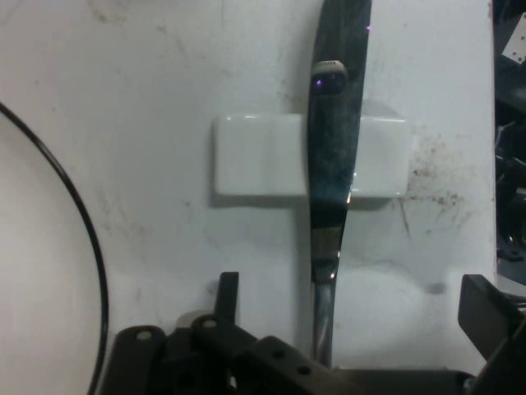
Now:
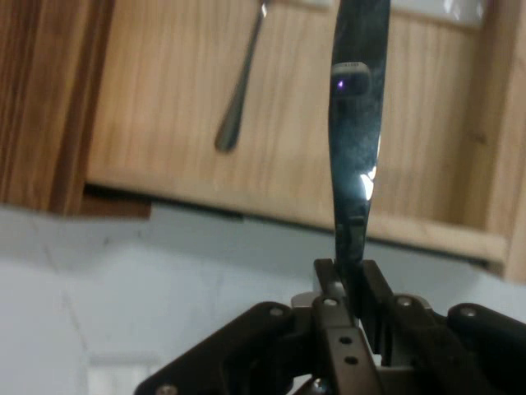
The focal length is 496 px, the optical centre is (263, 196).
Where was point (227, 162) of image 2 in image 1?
out of view
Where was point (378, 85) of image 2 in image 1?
moved
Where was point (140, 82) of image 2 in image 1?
out of view
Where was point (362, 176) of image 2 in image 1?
moved
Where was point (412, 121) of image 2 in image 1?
out of view
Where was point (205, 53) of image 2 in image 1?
out of view
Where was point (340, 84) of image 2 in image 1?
moved
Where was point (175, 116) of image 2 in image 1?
out of view
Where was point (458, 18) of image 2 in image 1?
out of view
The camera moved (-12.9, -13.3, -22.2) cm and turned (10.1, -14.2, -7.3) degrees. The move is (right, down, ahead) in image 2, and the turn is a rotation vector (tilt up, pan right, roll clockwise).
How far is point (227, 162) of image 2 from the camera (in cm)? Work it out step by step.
In image 1: out of view, so can't triangulate
Depth by eye ≈ 46.2 cm
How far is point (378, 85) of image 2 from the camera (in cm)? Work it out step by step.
In image 1: it moved, so can't triangulate
Depth by eye ≈ 16.2 cm
